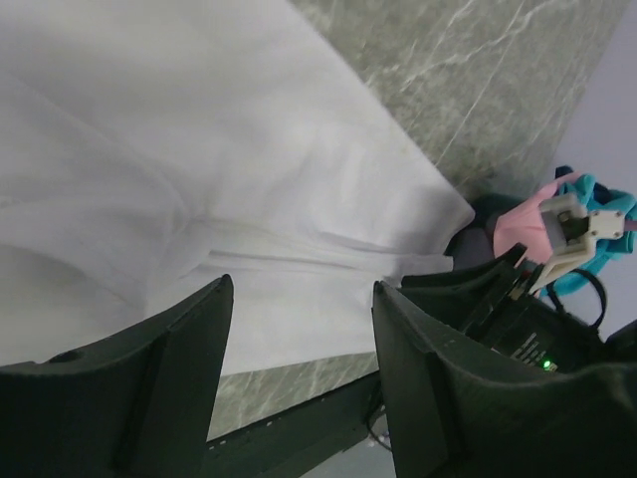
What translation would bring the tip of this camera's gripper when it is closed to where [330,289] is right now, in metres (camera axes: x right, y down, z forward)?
(0.018, 0.024, 0.189)

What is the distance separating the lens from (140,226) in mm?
191

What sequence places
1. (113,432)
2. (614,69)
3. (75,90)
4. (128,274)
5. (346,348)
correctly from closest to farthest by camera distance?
(113,432)
(75,90)
(128,274)
(346,348)
(614,69)

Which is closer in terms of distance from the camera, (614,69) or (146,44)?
(146,44)

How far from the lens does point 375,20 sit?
0.246 m

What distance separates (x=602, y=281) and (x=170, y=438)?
78.7 cm

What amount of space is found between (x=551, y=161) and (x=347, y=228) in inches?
22.52

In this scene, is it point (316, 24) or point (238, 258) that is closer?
point (316, 24)

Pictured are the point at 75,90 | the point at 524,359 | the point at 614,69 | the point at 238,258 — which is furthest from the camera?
the point at 614,69

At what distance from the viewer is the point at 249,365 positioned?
301mm

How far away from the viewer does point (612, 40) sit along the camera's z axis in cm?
65.9

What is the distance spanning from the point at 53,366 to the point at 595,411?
77mm

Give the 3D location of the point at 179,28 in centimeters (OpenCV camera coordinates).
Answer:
(-5.9, -9.2, 16.6)

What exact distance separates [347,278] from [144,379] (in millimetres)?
281

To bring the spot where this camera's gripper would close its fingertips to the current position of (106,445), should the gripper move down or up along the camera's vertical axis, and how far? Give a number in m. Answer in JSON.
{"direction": "down", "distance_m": 0.017}

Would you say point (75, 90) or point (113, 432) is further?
point (75, 90)

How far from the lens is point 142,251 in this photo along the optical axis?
197 millimetres

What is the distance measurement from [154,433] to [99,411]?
0.025 m

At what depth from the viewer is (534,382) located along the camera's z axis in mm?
43

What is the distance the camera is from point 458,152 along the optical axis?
0.407 m

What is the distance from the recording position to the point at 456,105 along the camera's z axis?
0.364 meters

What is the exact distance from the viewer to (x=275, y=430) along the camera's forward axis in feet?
1.214

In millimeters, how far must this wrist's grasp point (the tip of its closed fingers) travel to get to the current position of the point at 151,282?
102

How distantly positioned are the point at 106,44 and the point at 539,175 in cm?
71.0

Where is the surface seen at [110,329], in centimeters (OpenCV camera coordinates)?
(-10.8, 4.6, 20.2)

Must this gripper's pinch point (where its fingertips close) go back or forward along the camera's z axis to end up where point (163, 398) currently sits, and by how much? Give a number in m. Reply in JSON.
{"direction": "back", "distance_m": 0.063}

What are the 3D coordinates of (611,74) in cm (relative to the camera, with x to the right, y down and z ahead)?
(51.1, -29.0, 66.9)
